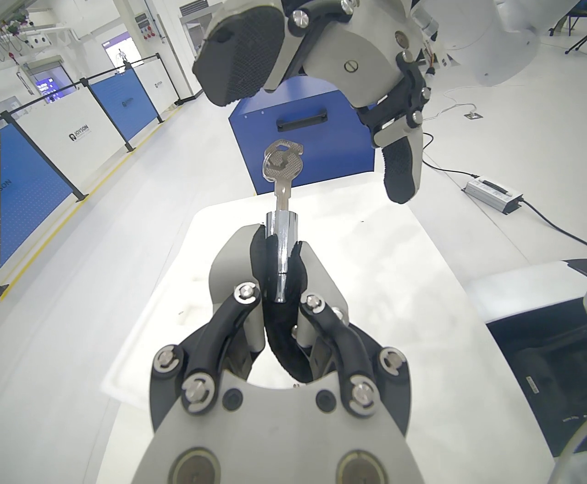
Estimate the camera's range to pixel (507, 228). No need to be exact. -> Roughly 1.06 metres.
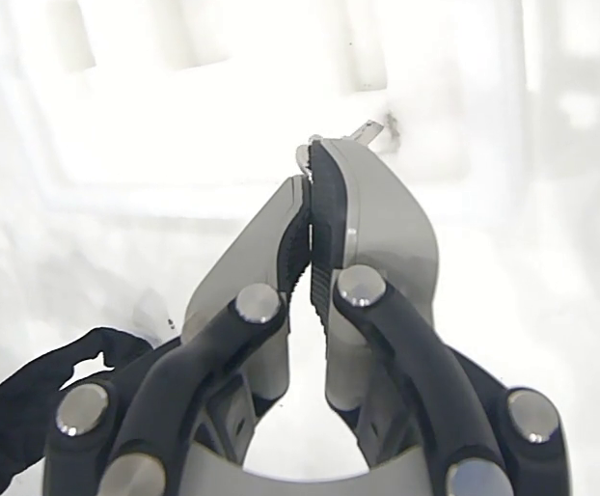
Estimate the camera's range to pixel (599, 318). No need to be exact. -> Roughly 0.20 metres.
